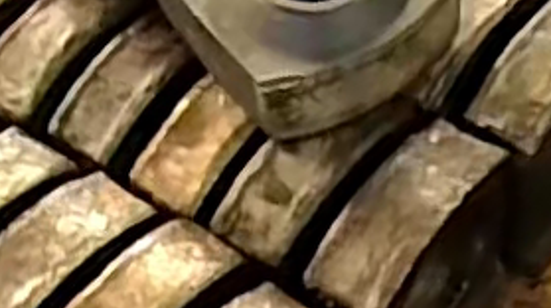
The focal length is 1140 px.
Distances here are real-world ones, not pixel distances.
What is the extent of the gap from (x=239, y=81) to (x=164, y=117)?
7.4cm

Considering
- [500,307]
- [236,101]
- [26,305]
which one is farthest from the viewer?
[500,307]

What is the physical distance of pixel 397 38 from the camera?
74.1cm

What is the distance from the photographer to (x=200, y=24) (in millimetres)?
770

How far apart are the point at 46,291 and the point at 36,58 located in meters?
0.208

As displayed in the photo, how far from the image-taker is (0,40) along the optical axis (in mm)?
868

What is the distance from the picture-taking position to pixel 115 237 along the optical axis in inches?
29.52

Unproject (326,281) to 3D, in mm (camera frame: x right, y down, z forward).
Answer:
(33, 81, 724)

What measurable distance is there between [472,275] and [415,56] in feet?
0.612

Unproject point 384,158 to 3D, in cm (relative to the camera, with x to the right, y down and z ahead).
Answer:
(7.3, 0.3, 76.3)

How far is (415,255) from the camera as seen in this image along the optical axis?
71.5 centimetres

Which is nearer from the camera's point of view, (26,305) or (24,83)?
(26,305)

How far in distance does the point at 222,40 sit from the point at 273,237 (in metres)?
0.133

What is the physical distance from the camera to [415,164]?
0.755 metres

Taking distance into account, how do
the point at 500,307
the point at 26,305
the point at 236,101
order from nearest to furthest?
the point at 26,305 < the point at 236,101 < the point at 500,307

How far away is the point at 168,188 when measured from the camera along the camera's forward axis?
78.1 cm

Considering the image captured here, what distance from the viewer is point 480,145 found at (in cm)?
77.6

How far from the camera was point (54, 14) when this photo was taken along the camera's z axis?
34.42 inches

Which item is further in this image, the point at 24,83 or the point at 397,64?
the point at 24,83

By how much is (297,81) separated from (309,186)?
74mm

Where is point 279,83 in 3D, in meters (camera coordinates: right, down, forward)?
(0.003, -0.044, 0.722)

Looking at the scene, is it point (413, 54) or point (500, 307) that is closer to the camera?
point (413, 54)

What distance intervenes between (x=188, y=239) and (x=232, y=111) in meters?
0.102
